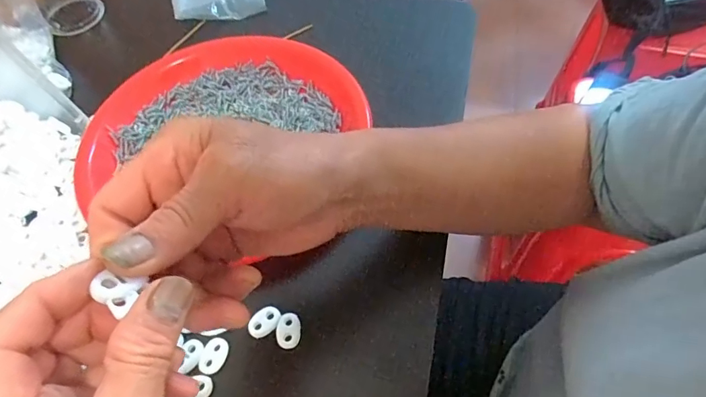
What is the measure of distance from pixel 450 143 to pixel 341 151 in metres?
0.085

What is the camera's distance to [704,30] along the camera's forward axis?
81.2 cm

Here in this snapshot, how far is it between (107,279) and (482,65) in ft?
5.345

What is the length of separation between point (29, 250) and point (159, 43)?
0.352 meters

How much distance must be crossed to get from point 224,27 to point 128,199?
34.1 cm

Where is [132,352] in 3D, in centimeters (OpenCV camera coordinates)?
(-7.9, 5.5, 16.5)

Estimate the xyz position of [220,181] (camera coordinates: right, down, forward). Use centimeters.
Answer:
(-5.7, -0.7, 19.8)

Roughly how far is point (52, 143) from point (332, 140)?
27.2cm

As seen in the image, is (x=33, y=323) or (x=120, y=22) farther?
(x=120, y=22)

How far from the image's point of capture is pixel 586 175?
1.019 feet

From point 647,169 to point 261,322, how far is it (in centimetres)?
25.2

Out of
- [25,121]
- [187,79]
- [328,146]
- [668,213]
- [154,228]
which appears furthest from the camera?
[187,79]

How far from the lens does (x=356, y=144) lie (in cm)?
23.7

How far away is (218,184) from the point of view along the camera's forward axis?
0.198 meters

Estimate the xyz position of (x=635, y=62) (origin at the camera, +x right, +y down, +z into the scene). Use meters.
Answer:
(0.504, -0.244, 0.826)

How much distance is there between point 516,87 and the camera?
1.734 metres

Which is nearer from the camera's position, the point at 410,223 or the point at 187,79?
the point at 410,223

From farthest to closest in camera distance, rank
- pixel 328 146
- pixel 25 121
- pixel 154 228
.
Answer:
pixel 25 121, pixel 328 146, pixel 154 228

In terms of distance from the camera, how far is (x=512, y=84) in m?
1.713

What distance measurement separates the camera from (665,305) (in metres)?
0.233

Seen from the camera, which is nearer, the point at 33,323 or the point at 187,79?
the point at 33,323

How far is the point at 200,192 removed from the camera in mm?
196

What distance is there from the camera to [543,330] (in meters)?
0.382
